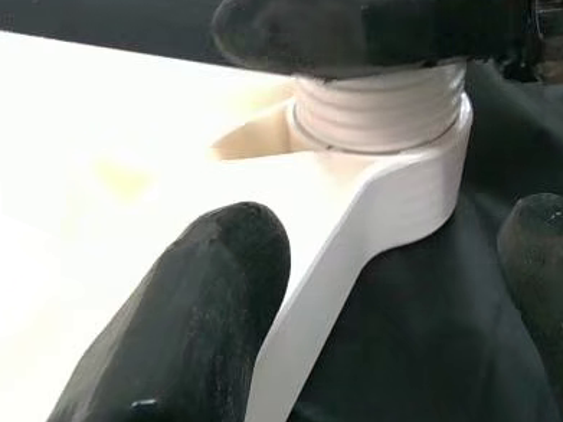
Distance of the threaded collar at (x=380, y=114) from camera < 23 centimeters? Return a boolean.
True
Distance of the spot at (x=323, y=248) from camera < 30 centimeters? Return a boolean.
True
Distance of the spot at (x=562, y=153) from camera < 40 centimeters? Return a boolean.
True
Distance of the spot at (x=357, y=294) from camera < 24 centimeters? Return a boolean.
True
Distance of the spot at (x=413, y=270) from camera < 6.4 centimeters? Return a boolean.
False
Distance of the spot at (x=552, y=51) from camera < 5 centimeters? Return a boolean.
False
